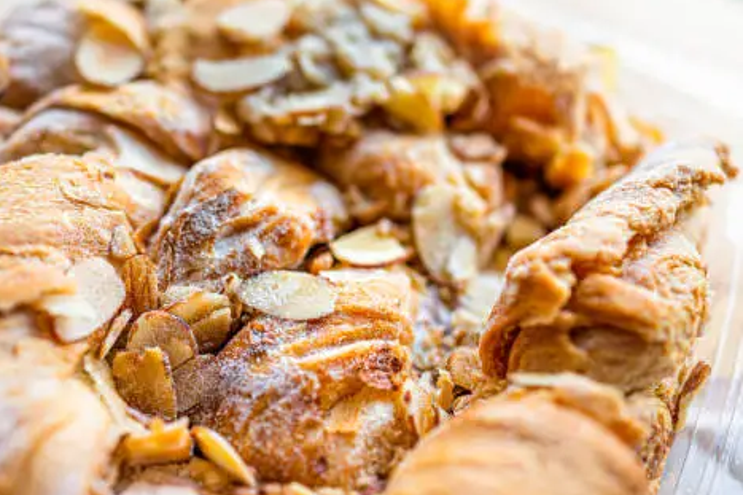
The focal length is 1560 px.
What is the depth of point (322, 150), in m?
0.31
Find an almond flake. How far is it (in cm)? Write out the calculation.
Pixel: (443, 236)
Endpoints: (427, 187), (459, 282)
Span in pixels = sqrt((459 - 427)^2 + (282 - 187)^2) = 100 px
Actual span: about 1.9 cm
Distance from the camera = focal length * actual span / span in pixels = 1560 * 1.9 / 100 = 29.6 cm
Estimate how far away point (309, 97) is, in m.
0.31
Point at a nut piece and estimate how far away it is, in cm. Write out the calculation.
Pixel: (288, 295)
Endpoints: (239, 290), (336, 300)
Span in pixels = sqrt((336 - 239)^2 + (300 - 290)^2) = 98 px
Actual span: about 1.7 cm
Distance from the camera = focal length * actual span / span in pixels = 1560 * 1.7 / 98 = 27.1 cm
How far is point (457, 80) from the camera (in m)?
0.32
